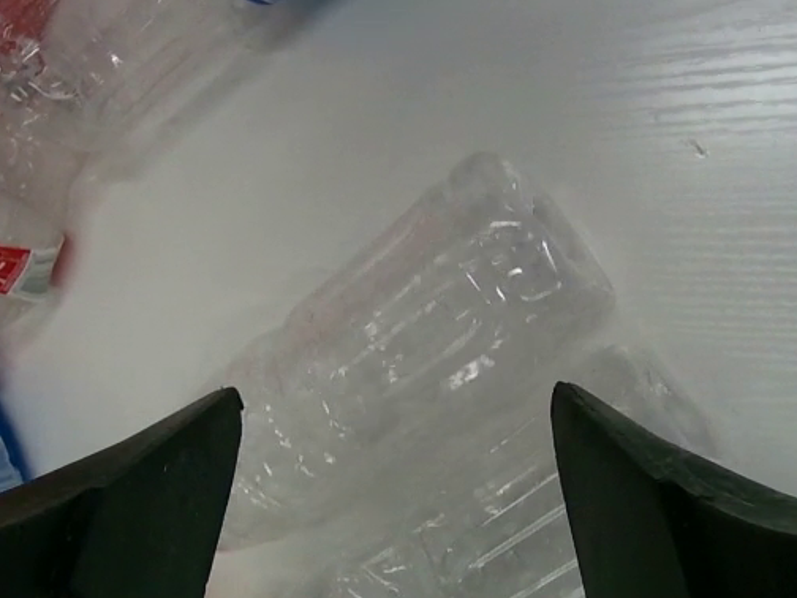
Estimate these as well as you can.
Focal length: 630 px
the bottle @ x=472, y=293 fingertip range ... 8.4 cm.
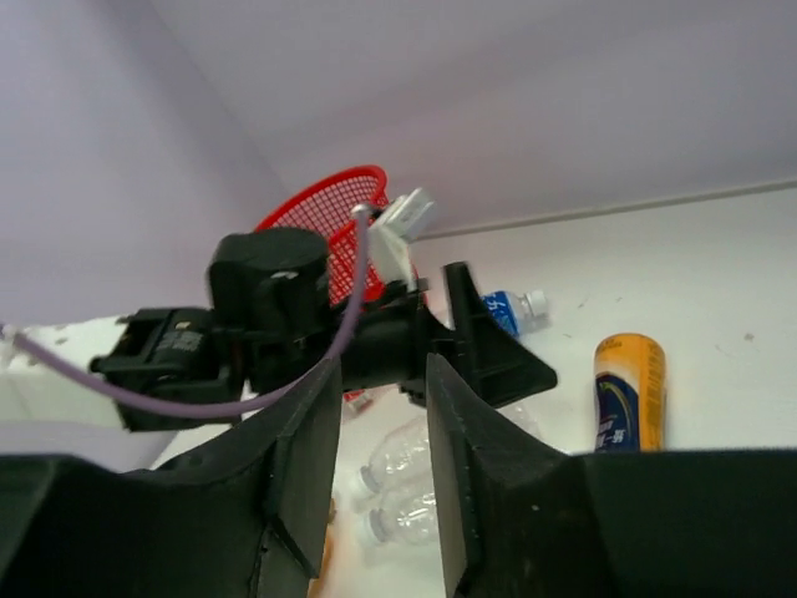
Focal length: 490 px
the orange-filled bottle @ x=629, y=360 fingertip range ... 36.7 cm.
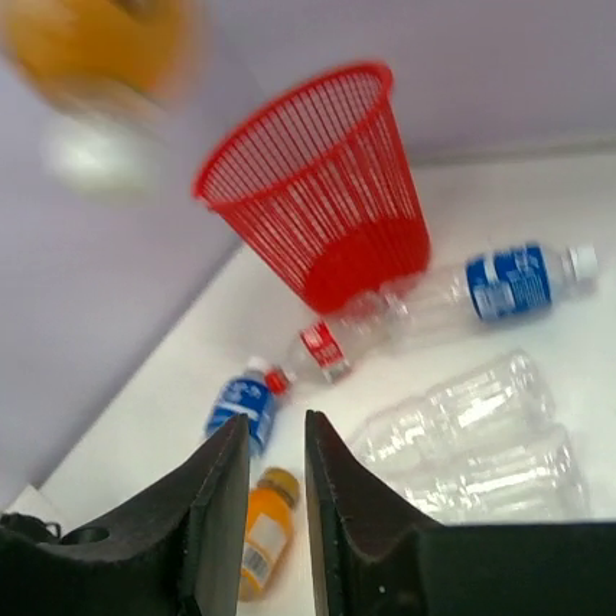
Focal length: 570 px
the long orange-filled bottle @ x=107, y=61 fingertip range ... 13.5 cm.
